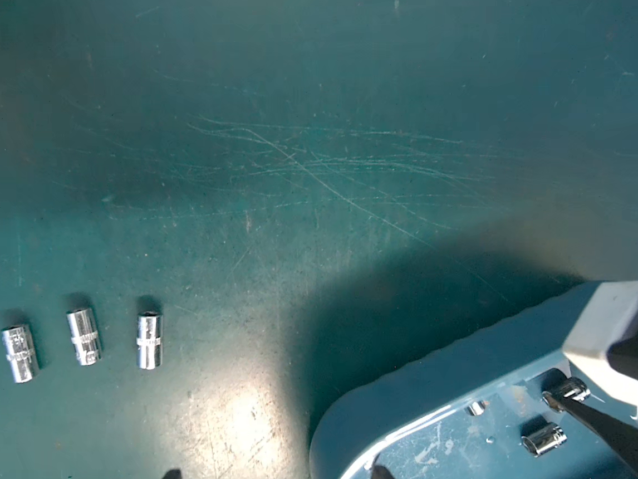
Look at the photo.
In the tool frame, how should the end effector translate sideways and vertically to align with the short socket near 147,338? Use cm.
Left by 6.5 cm, down by 3.5 cm.
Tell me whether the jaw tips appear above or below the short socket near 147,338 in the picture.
Below.
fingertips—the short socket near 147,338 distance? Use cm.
About 11.3 cm.
